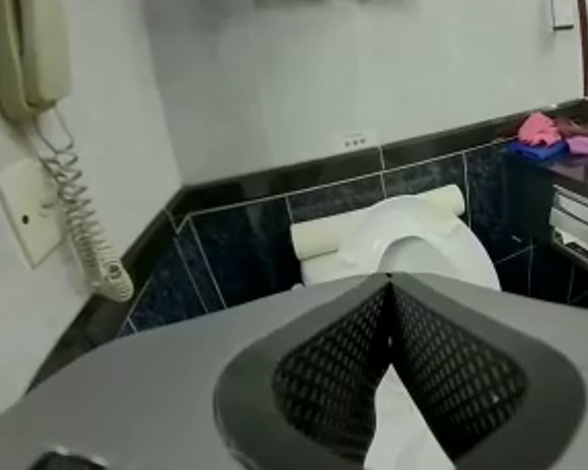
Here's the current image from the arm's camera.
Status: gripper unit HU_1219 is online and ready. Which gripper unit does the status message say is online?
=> The status message says unit HU_1219 is online.
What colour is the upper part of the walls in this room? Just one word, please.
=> White
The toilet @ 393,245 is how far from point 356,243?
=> approx 7 centimeters
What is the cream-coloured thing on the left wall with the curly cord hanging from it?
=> It is a wall-mounted telephone.
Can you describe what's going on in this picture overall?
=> The view looks over a grey gripper with dark, mesh-patterned fingers into a bathroom. A toilet with its seat raised stands against dark tiles, with a corded phone on the left wall. On the right, some colourful cloths are piled on a dark counter.
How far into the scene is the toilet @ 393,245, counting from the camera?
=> 55 centimeters, roughly.
